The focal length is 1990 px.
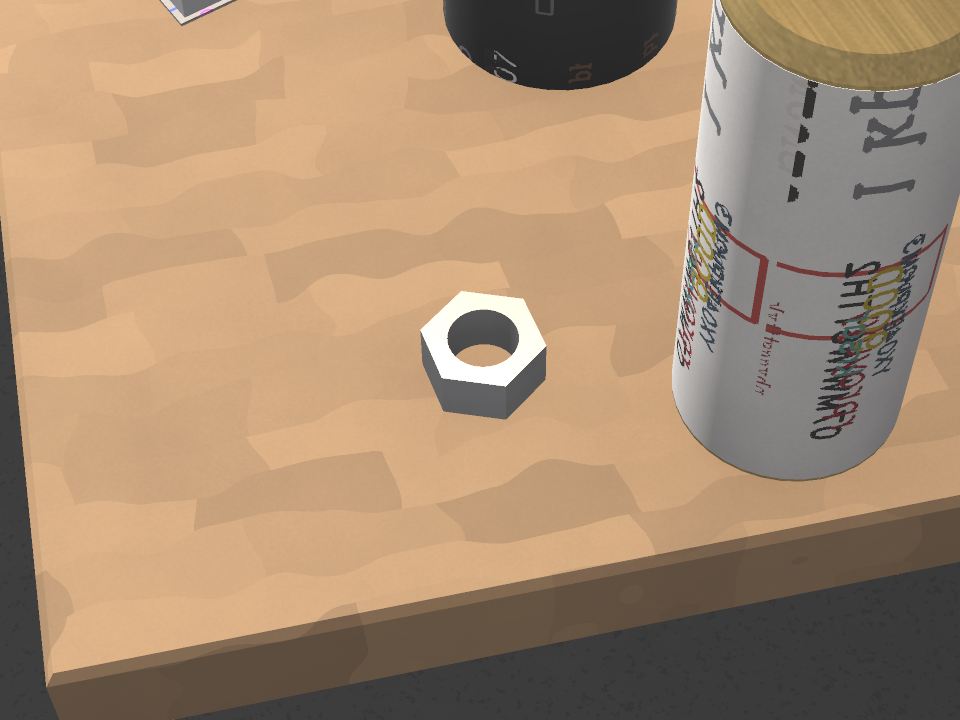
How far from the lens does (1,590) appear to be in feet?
4.156

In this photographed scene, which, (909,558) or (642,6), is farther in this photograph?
(642,6)

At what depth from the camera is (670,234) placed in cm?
49.5

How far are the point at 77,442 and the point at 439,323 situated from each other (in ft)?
0.290

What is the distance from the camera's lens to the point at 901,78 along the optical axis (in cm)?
34.5

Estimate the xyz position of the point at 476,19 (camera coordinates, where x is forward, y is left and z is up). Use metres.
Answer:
(0.509, 0.001, 0.087)

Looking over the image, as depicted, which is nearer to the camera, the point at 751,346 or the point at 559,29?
the point at 751,346

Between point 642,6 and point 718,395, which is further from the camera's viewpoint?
point 642,6

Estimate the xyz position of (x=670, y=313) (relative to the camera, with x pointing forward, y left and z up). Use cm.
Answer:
(48.0, -4.6, 1.1)

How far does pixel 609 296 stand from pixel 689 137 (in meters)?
0.057

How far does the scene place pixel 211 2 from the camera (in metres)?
0.543

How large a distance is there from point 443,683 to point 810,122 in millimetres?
905

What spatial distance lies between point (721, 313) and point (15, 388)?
3.341ft

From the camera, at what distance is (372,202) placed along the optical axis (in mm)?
502

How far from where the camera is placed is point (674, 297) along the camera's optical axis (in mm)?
483

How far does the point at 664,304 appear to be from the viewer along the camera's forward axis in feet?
1.580

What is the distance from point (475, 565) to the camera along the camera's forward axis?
439 mm
